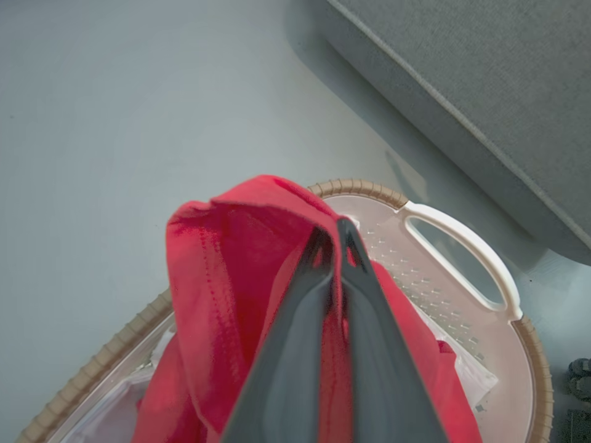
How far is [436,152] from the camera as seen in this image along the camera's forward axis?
0.420 meters

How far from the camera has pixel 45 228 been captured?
0.299 m

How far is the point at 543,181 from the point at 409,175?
6.21 inches

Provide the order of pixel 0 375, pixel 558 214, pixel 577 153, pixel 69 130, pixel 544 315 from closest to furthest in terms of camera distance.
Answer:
pixel 577 153 → pixel 0 375 → pixel 558 214 → pixel 69 130 → pixel 544 315

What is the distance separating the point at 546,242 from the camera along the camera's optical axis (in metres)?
0.344

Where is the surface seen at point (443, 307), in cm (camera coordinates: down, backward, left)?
(7.4, -24.8, -12.8)

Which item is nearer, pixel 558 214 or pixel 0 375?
pixel 0 375

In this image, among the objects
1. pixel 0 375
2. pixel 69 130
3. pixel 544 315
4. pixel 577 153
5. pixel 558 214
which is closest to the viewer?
pixel 577 153

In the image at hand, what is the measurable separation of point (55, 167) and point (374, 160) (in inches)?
14.18

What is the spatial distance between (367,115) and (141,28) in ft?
1.040

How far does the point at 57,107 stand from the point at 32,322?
0.223 meters

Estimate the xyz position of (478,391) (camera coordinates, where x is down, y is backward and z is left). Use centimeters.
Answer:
(13.6, -22.4, -14.5)

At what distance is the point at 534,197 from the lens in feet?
0.974

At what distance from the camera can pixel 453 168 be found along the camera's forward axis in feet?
1.371

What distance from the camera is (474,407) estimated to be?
0.226 metres

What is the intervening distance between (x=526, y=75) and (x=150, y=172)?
0.373m

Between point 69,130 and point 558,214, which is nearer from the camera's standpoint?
point 558,214

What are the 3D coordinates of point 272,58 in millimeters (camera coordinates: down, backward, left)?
(-228, -413, 32)

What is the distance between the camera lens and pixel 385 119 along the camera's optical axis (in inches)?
16.56

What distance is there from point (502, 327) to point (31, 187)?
439 mm

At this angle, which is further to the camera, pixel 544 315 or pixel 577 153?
pixel 544 315

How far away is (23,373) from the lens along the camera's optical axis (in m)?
0.263

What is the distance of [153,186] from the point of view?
0.331 metres
